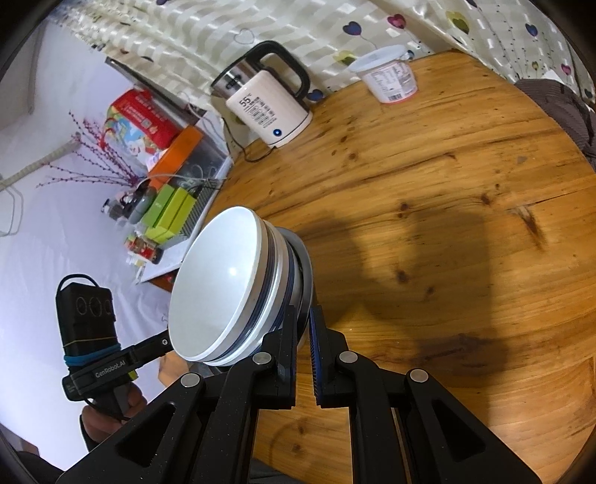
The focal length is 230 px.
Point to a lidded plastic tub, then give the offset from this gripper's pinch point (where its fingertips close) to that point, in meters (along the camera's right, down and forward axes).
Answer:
[391,78], offset (0.152, -0.321, 0.142)

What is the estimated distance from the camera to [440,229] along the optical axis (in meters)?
0.180

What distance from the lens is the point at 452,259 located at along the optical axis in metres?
0.161

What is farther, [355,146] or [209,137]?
[209,137]

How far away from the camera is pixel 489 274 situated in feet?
0.436

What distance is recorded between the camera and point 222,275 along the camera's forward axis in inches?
7.08

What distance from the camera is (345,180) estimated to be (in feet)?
0.979

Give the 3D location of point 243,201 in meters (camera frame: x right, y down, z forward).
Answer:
(-0.120, -0.112, 0.485)

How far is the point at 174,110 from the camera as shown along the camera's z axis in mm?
673

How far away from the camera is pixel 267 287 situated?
4.68 inches

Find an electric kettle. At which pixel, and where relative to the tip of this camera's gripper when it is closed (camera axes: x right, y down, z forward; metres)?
[268, 108], offset (-0.066, -0.357, 0.305)

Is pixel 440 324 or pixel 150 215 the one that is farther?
pixel 150 215

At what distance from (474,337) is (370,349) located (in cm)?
8.8

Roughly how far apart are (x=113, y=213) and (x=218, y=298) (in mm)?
1227

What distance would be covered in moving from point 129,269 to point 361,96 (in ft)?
4.231

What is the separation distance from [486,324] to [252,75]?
1.888ft

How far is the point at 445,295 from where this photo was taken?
15.3cm

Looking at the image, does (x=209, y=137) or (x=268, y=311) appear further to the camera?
(x=209, y=137)

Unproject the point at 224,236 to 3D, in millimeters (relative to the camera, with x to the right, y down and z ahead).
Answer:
(-57, -12, 172)
